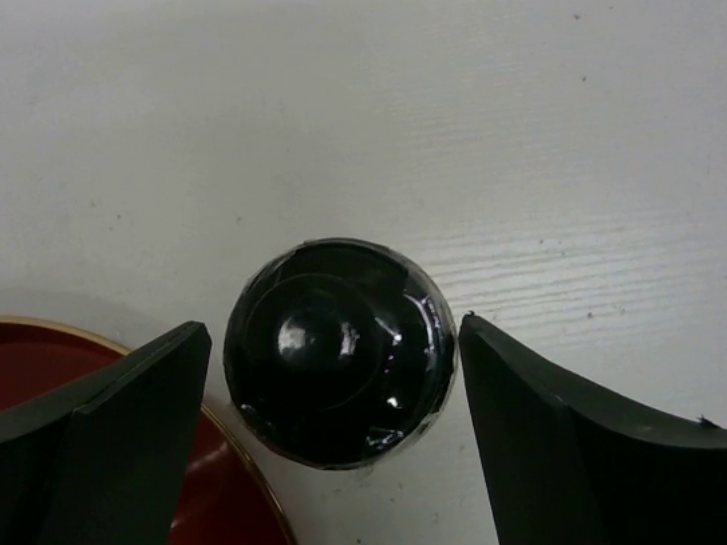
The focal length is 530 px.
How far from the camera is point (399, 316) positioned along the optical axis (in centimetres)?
11.9

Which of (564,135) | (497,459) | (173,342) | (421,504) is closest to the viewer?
(497,459)

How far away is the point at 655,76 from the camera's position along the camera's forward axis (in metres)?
0.244

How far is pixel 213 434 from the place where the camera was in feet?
0.363

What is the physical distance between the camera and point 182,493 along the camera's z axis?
9.2cm

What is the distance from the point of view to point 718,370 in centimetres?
22.2

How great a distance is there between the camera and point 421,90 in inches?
9.89

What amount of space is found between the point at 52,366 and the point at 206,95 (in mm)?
149

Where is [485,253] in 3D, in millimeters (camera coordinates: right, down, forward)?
(54, -8, 237)

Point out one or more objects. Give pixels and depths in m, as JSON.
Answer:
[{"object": "glossy black cap", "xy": [339, 350], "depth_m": 0.115}]

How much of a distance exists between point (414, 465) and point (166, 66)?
0.227 meters

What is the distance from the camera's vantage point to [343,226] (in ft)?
0.799

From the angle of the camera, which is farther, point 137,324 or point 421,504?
point 137,324

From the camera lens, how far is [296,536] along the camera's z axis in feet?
0.734

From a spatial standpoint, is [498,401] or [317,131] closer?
[498,401]

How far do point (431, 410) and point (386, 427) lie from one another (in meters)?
0.013

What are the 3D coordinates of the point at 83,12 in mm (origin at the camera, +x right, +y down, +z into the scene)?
(-150, -139, 273)

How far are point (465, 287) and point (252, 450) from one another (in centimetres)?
11.8
